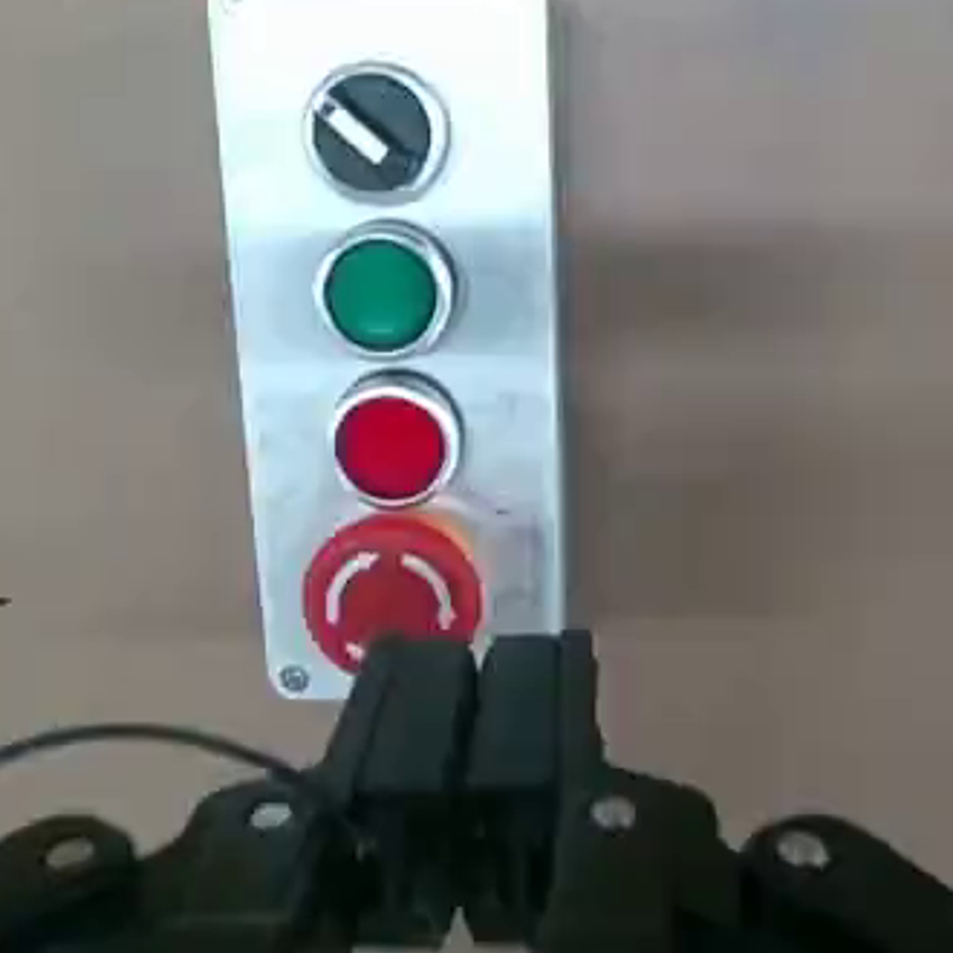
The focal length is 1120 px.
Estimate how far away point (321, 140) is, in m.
0.227
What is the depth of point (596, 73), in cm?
29.9
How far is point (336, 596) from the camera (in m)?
0.236
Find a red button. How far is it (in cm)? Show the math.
Location: (385, 590)
Opposite edges: (305, 608), (472, 563)
Apparent size = sqrt((472 - 305)^2 + (608 - 563)^2) = 173 px
Real size: about 3.7 cm
Depth = focal length * real size / apparent size = 1120 * 3.7 / 173 = 24.0 cm
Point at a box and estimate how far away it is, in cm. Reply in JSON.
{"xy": [486, 316], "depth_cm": 24.4}
